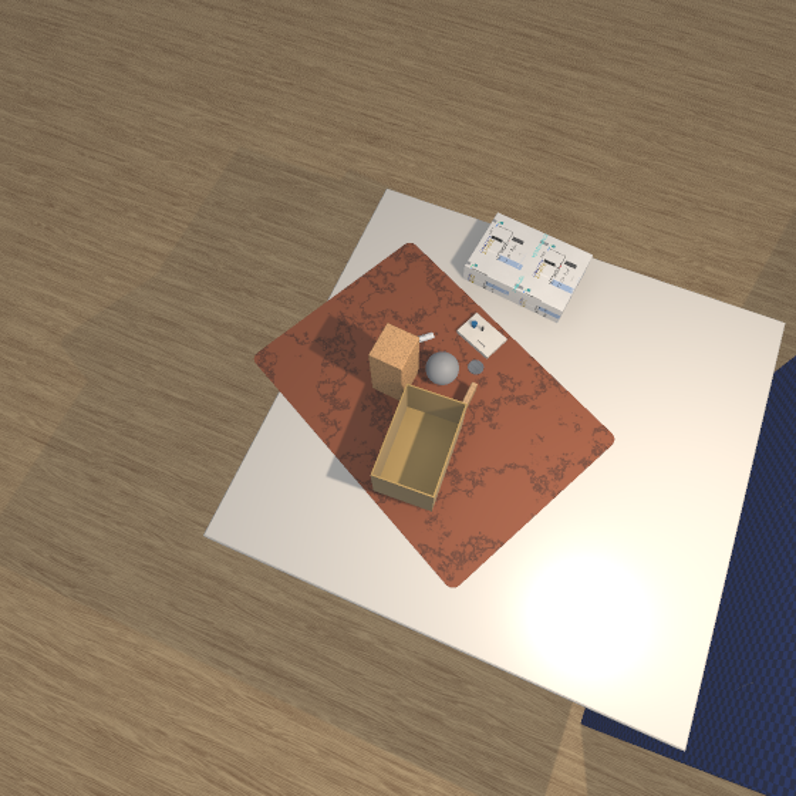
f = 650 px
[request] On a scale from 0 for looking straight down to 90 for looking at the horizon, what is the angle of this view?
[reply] 22°
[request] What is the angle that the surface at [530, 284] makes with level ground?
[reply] 0°
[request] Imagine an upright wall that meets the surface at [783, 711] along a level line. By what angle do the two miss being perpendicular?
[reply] 90°
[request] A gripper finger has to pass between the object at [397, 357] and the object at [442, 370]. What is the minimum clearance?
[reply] 1.2 cm
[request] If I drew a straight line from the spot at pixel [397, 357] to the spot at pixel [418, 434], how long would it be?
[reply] 14.6 cm
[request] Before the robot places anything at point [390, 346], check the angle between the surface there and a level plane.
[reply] 0°
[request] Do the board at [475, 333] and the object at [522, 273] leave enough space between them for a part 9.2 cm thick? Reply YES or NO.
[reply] NO
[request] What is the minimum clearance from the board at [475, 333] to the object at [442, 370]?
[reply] 4.9 cm
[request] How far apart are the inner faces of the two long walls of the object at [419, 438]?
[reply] 8.9 cm
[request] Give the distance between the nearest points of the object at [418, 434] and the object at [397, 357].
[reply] 1.0 cm
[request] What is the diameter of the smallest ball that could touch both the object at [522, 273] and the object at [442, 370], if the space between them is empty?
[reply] 15.1 cm
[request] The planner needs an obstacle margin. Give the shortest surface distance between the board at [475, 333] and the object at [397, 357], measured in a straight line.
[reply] 9.6 cm
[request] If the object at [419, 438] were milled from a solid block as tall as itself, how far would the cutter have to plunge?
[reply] 8.8 cm
